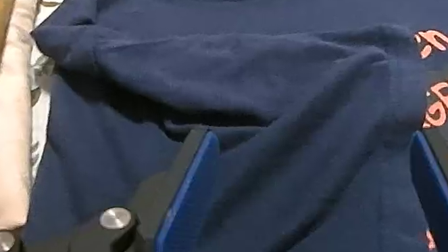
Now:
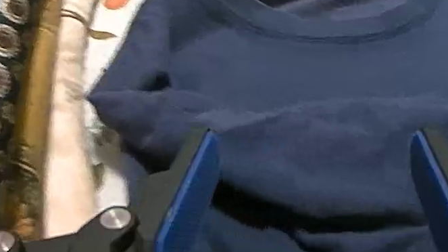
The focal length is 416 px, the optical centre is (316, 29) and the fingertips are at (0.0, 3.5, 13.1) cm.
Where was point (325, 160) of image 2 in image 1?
[197, 72]
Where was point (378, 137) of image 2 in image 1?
[242, 59]
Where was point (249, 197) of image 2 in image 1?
[129, 92]
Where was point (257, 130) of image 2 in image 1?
[145, 48]
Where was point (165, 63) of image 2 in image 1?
[92, 14]
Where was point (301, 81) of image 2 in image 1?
[195, 26]
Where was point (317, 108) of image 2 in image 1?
[199, 38]
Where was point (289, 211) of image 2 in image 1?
[160, 104]
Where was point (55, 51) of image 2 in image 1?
[11, 5]
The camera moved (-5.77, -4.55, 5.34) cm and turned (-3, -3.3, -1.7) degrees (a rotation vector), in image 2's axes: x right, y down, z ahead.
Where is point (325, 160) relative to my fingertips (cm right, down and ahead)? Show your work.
Match in image 1: (197, 72)
Lens distortion: small
Corrected for the turn = (197, 72) rotated by (3, 3.3, 1.7) degrees = (222, 46)
Disparity in y = 46 − 160 = -114 px
Pixels from centre = 46 − 29 = 17 px
Depth = (focal length × move down − pixels from centre × move ahead) / disparity = (416 × (-4.55) − 17 × 5.34) / (-114) = (-1892.8 − 90.78) / (-114) = -1983.58 / (-114) = 17.4 cm
Right of the camera = (x − centre x) × depth / focal length = (325 − 316) × 17.4 / 416 = 0.4 cm
Down from the camera = (y − centre y) × depth / focal length = (160 − 29) × 17.4 / 416 = 5.5 cm
From the fingertips = (right, down, depth) − fingertips = (0.4, 5.5, 17.4) − (0.0, 3.5, 13.1) = (0.4, 2.0, 4.3) cm
Between the fingers? no
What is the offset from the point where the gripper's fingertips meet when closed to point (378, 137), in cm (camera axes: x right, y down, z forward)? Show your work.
Match in image 1: (242, 59)
Lens distortion: small
Corrected for the turn = (242, 59) rotated by (3, 3.3, 1.7) degrees = (266, 35)
Disparity in x = 266 − 378 = -112 px
Pixels from centre = 266 − 316 = -50 px
Depth = (focal length × move right − pixels from centre × move ahead) / disparity = (416 × (-5.77) − (-50) × 5.34) / (-112) = (-2400.32 − (-267)) / (-112) = -2133.32 / (-112) = 19.0 cm
Right of the camera = (x − centre x) × depth / focal length = (378 − 316) × 19.0 / 416 = 2.8 cm
Down from the camera = (y − centre y) × depth / focal length = (137 − 29) × 19.0 / 416 = 4.9 cm
From the fingertips = (right, down, depth) − fingertips = (2.8, 4.9, 19.0) − (0.0, 3.5, 13.1) = (2.8, 1.4, 5.9) cm
Between the fingers? no
